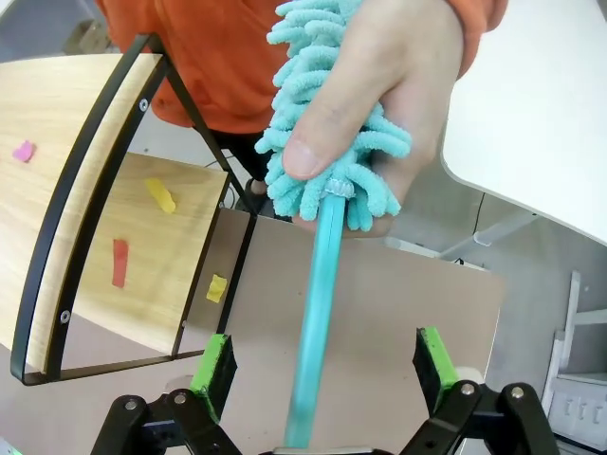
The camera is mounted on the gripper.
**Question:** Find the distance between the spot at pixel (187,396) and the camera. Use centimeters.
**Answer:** about 9.3 cm

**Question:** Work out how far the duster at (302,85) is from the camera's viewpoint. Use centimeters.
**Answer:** about 13.3 cm

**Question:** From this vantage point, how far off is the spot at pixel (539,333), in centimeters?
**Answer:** about 118.7 cm

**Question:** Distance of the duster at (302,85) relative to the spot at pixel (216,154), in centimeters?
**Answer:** about 20.5 cm

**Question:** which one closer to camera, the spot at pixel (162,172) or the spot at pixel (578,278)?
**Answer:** the spot at pixel (162,172)

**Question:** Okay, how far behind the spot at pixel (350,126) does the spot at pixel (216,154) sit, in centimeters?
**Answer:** about 19.8 cm

